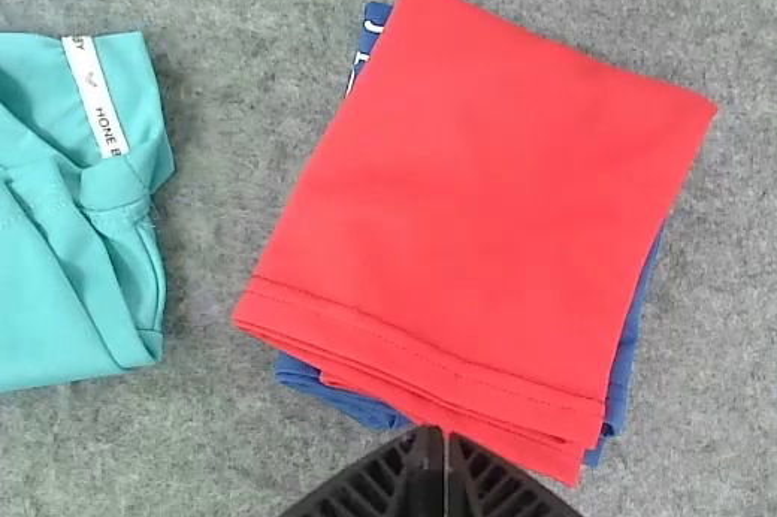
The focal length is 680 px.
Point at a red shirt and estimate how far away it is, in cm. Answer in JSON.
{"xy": [480, 233], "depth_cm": 25.1}
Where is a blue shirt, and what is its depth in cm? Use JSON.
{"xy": [338, 395], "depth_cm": 26.3}
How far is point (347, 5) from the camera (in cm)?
29.2
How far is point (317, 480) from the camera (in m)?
0.286
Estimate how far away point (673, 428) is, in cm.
32.4
